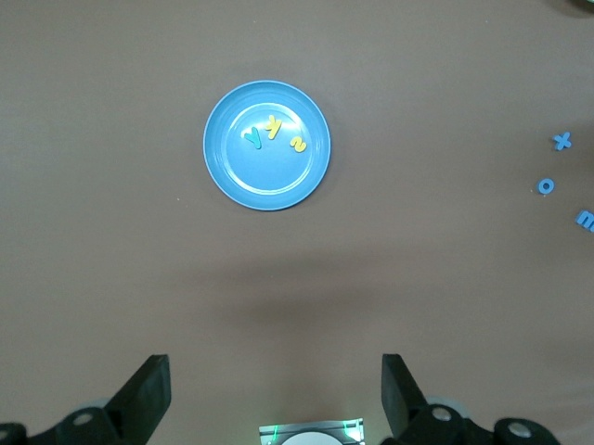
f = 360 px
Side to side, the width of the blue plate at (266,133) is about 20 centimetres.
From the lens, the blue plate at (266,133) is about 57 centimetres away.
